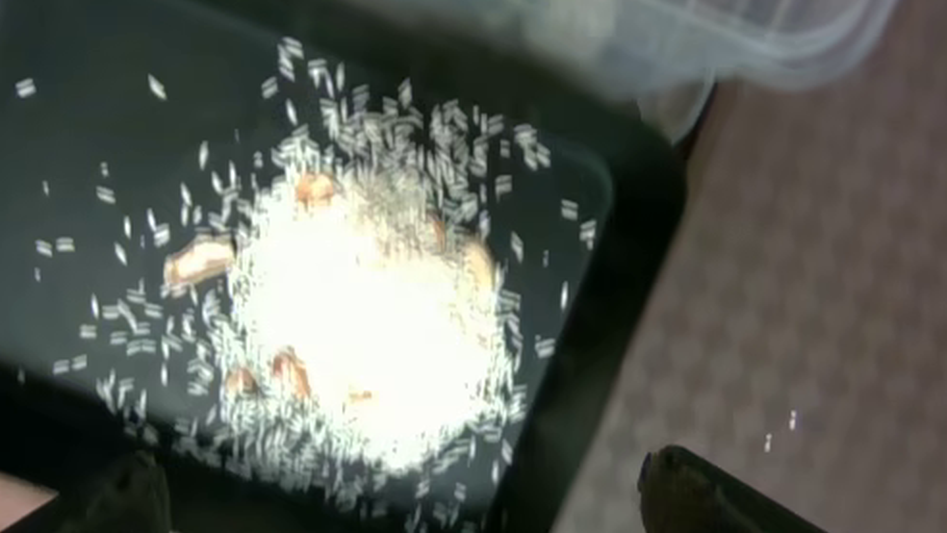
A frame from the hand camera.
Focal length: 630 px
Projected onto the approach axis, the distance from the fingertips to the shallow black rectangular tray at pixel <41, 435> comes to 11.5cm.
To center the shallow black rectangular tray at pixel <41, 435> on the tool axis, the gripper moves 13.8cm left and 9.4cm down.
